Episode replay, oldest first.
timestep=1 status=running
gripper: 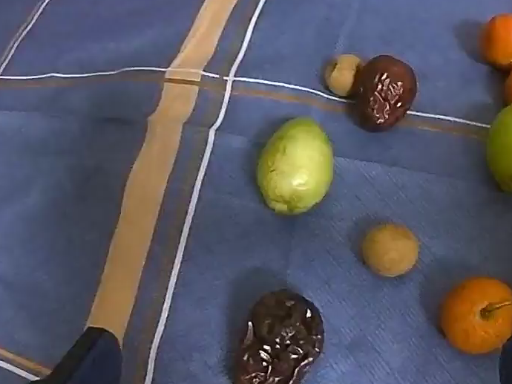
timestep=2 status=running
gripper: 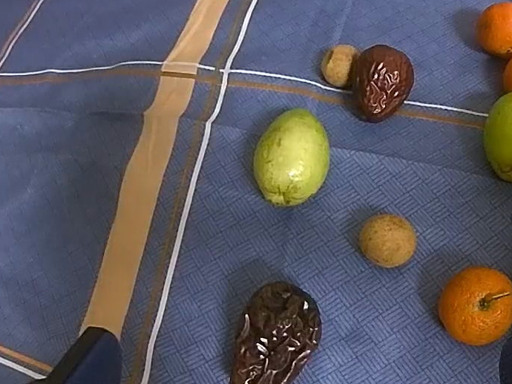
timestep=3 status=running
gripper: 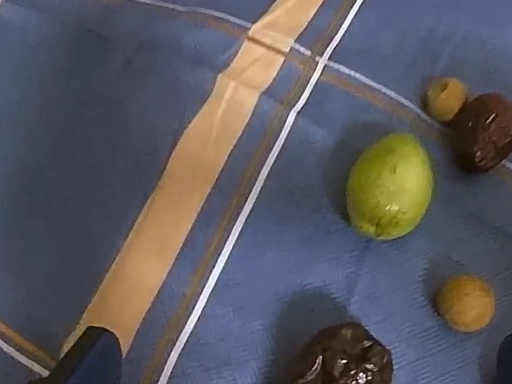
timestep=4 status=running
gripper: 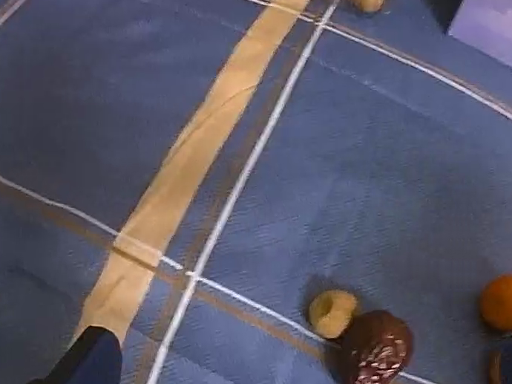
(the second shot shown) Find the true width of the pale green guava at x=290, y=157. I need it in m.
0.038 meters
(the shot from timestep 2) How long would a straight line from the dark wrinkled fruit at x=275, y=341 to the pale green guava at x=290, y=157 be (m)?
0.086 meters
